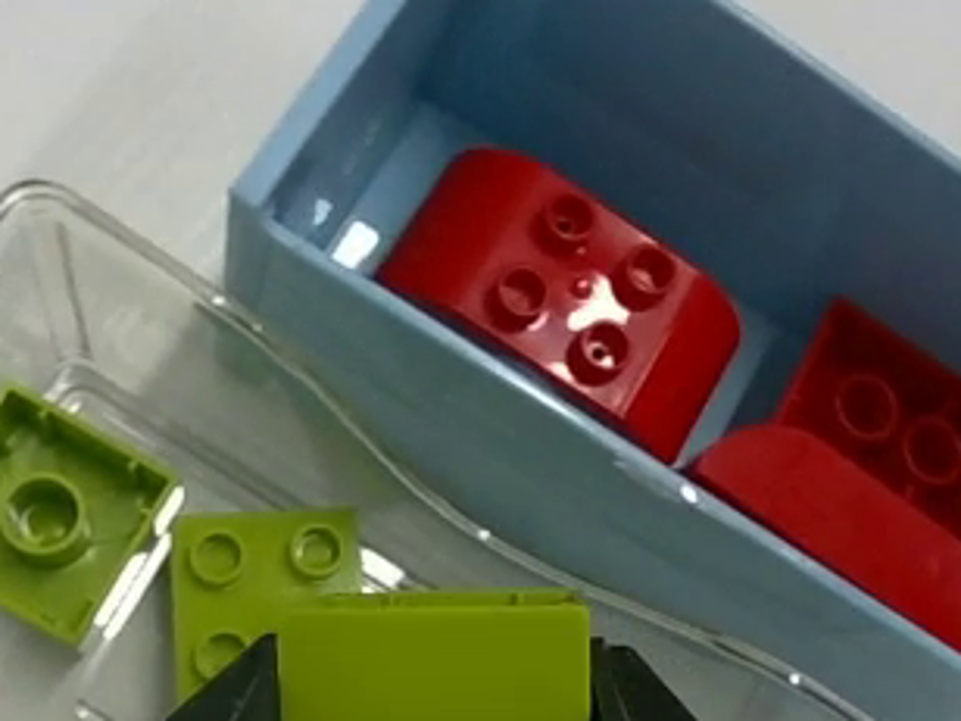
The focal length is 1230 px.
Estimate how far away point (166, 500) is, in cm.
19.7
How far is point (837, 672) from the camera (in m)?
0.195
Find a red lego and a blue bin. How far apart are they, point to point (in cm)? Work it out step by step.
Red lego: at (522, 260), depth: about 20.2 cm
Blue bin: at (528, 26), depth: about 20.9 cm
Gap across the image: about 4.2 cm
Depth gap = 20.9 - 20.2 = 0.7 cm
Total distance = sqrt(gap across the image^2 + depth gap^2) = sqrt(4.2^2 + 0.7^2) = 4.3 cm
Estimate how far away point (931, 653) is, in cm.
17.3
